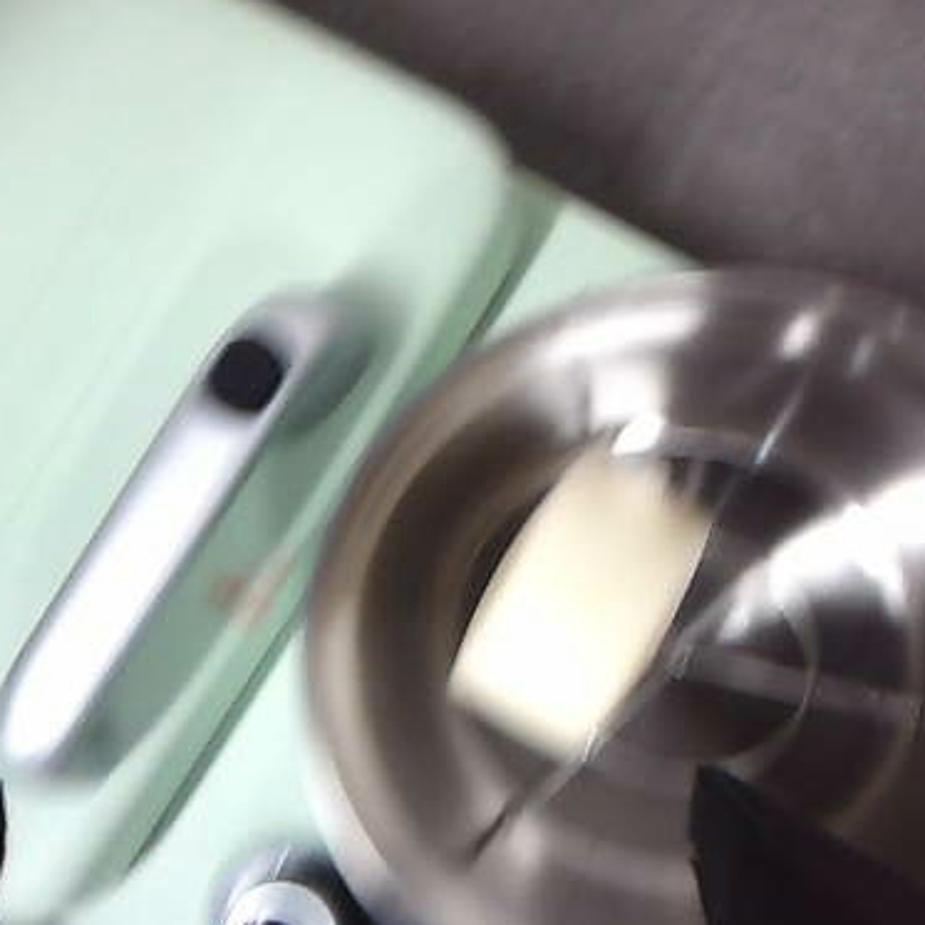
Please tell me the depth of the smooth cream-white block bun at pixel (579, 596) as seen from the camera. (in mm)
231 mm.
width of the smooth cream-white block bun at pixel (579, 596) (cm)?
3.6 cm.
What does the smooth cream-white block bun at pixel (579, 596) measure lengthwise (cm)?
6.5 cm.
